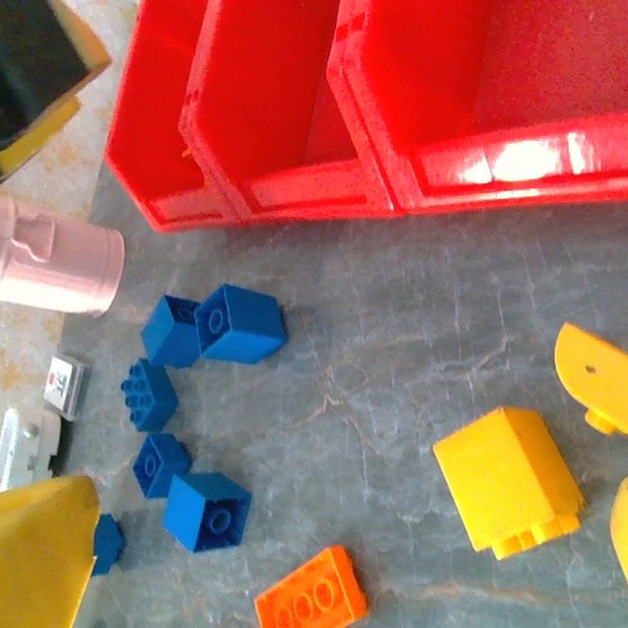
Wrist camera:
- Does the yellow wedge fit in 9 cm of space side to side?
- Yep.
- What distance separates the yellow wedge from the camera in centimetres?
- 16.9 cm.
